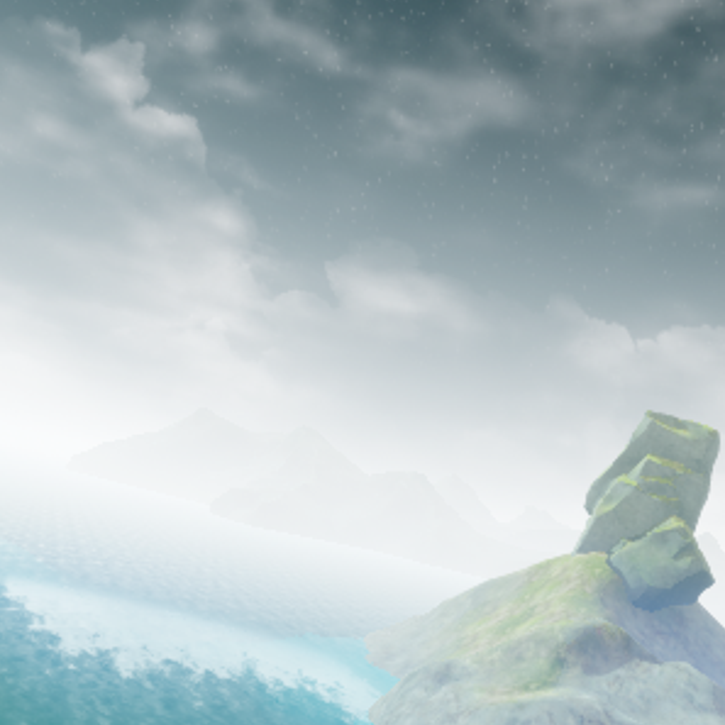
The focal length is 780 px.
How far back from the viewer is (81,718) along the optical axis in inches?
2348

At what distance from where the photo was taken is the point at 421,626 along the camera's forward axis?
7392cm

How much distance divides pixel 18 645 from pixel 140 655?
12.3 meters

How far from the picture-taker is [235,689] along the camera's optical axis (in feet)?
222

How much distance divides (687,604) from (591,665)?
21560mm

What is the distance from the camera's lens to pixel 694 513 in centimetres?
6904

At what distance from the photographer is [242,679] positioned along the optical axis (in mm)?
70061

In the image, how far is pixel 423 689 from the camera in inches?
1855

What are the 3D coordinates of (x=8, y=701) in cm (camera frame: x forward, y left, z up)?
(5899, 2606, -2452)

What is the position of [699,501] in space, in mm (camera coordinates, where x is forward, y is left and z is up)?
(69077, -28508, -11475)

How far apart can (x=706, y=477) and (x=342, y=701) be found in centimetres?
3628

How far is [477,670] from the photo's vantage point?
48.6 metres

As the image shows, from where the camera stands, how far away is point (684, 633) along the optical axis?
206ft

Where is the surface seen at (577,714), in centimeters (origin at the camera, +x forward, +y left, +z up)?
(4124, -1058, -1726)

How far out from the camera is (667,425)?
72.9 meters

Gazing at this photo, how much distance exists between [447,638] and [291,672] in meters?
14.2
